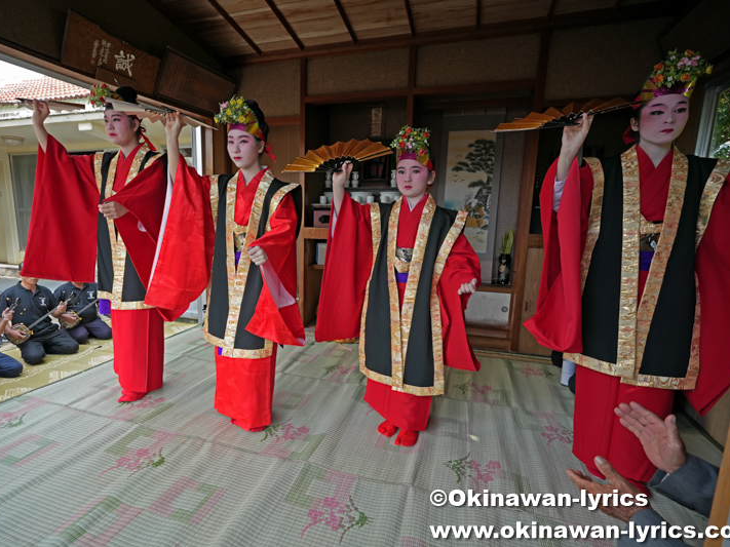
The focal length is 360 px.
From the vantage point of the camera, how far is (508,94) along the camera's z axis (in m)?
4.05

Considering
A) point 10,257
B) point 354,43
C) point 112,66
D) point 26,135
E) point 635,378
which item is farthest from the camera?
point 10,257

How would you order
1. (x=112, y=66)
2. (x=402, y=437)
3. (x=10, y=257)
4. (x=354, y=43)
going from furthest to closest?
(x=10, y=257), (x=354, y=43), (x=112, y=66), (x=402, y=437)

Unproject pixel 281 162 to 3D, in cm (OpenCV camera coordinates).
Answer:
(-107, -142, 462)

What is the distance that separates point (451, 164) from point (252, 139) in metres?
2.84

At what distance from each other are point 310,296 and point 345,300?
218cm

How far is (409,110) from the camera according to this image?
3769 millimetres

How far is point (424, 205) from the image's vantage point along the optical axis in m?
2.22

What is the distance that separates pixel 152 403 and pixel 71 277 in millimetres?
1074

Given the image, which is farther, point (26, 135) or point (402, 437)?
point (26, 135)

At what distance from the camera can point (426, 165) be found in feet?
7.18

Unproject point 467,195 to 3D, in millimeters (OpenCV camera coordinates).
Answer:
(1205, -924, 4373)

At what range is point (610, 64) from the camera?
131 inches

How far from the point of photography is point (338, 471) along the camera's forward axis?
6.31 feet

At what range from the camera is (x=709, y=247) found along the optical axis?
5.52 ft

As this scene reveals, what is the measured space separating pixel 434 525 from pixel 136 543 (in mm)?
1253

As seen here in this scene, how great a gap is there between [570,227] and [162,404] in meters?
2.75

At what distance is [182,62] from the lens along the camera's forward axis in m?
3.55

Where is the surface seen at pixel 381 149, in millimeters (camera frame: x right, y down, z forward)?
(95, -754, 2217)

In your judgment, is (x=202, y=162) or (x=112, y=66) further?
(x=202, y=162)

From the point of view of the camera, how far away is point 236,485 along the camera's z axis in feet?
5.86

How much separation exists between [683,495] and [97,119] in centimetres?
761

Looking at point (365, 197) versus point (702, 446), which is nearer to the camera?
point (702, 446)
